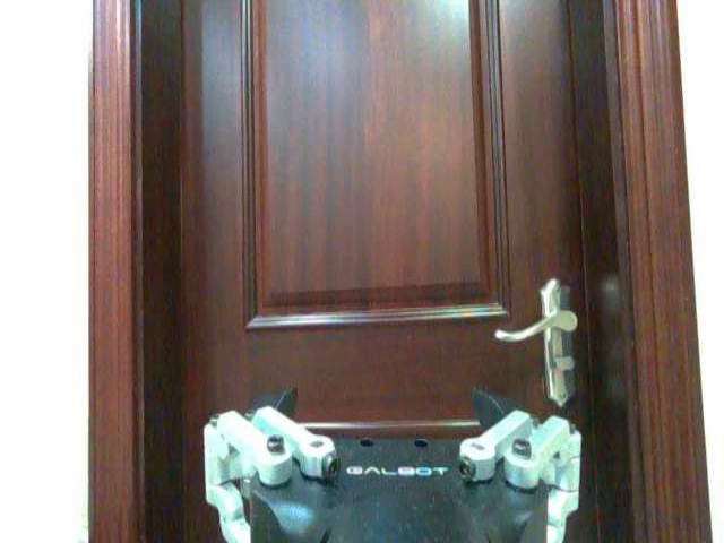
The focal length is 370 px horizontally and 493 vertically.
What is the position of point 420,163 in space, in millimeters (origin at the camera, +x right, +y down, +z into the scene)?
(91, -144, 625)

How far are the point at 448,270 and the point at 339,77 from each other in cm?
31.6

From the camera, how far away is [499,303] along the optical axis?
1.972ft

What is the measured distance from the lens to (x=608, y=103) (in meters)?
0.506

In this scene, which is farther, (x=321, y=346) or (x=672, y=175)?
(x=321, y=346)

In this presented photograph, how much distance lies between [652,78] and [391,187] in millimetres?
370

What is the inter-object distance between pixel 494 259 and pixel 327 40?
1.341ft

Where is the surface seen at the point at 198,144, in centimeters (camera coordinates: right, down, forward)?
(-30.8, -18.1, 67.2)

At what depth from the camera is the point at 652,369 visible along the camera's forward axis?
466 millimetres

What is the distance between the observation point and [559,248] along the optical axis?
590 mm

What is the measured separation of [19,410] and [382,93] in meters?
0.752

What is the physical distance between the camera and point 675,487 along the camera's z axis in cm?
45.5

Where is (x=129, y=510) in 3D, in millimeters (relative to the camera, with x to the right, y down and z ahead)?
(-353, 261, 544)

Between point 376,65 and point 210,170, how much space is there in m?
0.328

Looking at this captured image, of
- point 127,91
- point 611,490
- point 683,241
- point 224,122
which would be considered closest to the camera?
point 683,241

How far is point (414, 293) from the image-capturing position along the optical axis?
61.9 cm

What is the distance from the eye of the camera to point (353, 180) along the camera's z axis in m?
0.638

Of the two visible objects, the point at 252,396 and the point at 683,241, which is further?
the point at 252,396

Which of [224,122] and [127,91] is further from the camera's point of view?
[224,122]

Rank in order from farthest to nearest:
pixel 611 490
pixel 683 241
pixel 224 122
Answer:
pixel 224 122 → pixel 611 490 → pixel 683 241

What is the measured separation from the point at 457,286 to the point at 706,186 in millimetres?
337

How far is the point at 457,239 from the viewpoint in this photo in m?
0.613

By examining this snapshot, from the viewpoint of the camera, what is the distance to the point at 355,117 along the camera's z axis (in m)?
0.641
